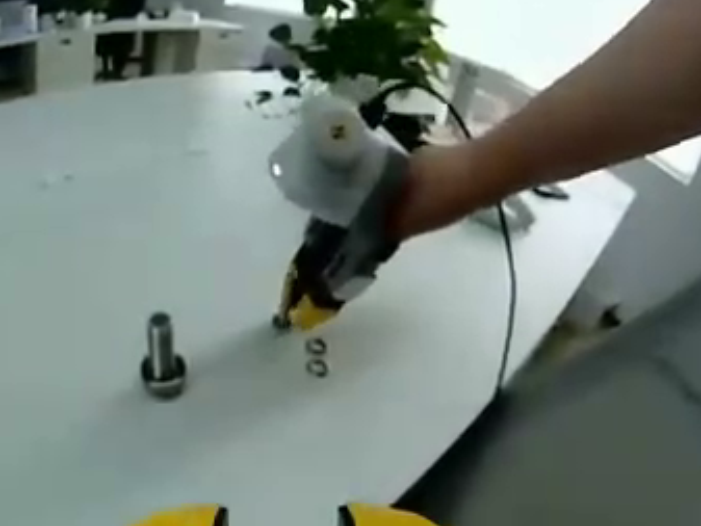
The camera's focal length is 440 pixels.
Q: Is it the point at [614, 317] or the point at [209, 287] that's farther from the camera?
A: The point at [614, 317].
Q: In terms of depth, which comes first from the camera: the point at [317, 32] or the point at [111, 238]?
A: The point at [111, 238].
Q: The point at [144, 393] — depth (inches)?
A: 11.8 inches.
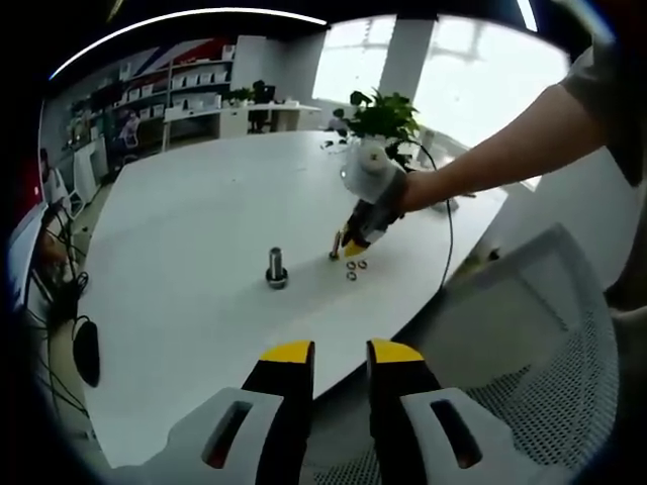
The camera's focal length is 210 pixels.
Q: Is it the point at [452, 276] or the point at [433, 120] that's farther from the camera?
A: The point at [433, 120].
Q: In terms of depth, which comes first from the camera: the point at [480, 249] or the point at [213, 213]?
A: The point at [213, 213].
Q: The point at [336, 81] — depth (inches)?
A: 126.2 inches.
